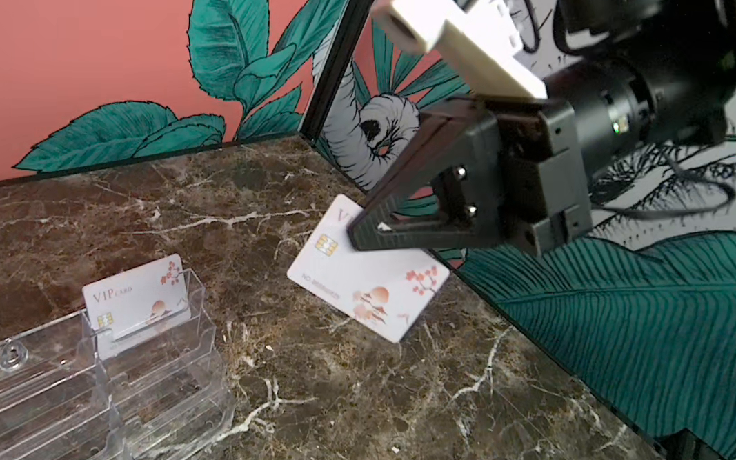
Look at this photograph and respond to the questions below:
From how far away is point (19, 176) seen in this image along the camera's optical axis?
0.51m

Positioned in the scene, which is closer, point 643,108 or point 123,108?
point 643,108

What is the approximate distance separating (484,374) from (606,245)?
252 mm

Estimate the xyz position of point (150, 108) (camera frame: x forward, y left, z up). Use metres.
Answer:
(0.624, 0.311, 0.164)

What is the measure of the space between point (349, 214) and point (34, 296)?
340 mm

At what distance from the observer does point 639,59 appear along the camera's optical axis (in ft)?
0.90

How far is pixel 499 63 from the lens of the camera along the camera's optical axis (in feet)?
0.80

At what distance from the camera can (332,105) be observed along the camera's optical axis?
92.5 cm

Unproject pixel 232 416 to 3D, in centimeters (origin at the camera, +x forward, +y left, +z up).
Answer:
(40.3, 12.6, -16.1)

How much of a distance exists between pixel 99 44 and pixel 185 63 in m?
0.13

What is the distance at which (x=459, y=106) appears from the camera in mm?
281

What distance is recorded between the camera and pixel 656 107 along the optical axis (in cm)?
27.2

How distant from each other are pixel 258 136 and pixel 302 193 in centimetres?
19.0

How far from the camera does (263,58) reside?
75.0 centimetres

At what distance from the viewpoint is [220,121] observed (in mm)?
749

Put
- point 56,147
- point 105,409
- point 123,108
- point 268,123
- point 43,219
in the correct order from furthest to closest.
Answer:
point 268,123, point 123,108, point 56,147, point 43,219, point 105,409

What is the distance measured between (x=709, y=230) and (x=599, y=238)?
110mm

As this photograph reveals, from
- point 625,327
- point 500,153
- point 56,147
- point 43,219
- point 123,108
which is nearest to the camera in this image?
point 500,153

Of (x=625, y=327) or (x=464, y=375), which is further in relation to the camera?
(x=625, y=327)

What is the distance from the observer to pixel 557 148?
23.4cm

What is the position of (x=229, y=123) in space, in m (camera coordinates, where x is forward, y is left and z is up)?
(0.771, 0.240, 0.170)

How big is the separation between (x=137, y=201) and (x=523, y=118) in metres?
0.48

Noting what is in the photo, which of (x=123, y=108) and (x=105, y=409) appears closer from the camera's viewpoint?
(x=105, y=409)
